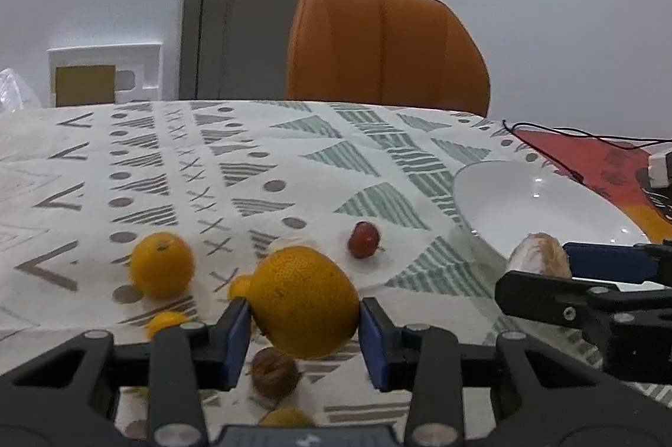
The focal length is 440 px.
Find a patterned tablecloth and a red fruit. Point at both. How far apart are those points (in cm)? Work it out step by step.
Patterned tablecloth: pixel (17, 223), depth ~ 27.3 cm
Red fruit: pixel (364, 239), depth ~ 29.8 cm
Offset in the image plane ~ 25.3 cm
Depth offset = 29.8 - 27.3 = 2.5 cm
Distance = sqrt(offset in the image plane**2 + depth offset**2) = sqrt(25.3**2 + 2.5**2) = 25.4 cm
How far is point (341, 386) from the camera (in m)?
0.212
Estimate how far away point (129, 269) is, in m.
0.238
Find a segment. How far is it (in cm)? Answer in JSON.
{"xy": [537, 252], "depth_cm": 17.9}
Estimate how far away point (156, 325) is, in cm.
20.4
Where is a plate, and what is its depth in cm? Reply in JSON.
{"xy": [519, 193], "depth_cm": 38.8}
